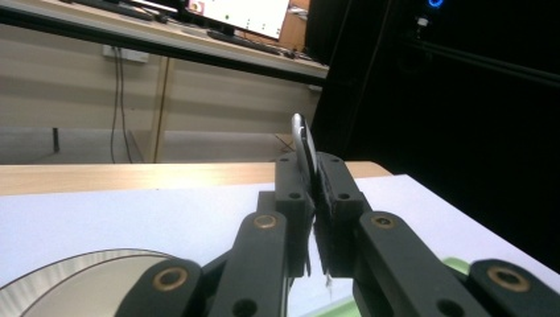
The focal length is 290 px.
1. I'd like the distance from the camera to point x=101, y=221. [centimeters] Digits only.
30.7
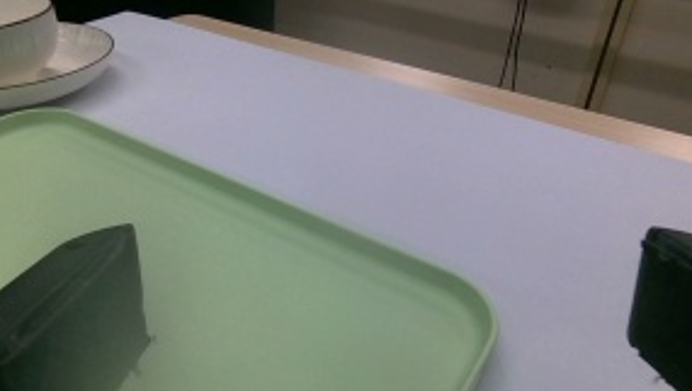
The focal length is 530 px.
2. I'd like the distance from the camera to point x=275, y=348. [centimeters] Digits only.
22.8
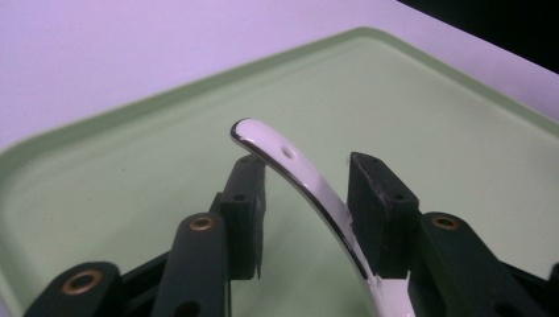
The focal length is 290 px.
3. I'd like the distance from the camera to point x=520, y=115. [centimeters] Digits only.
28.6
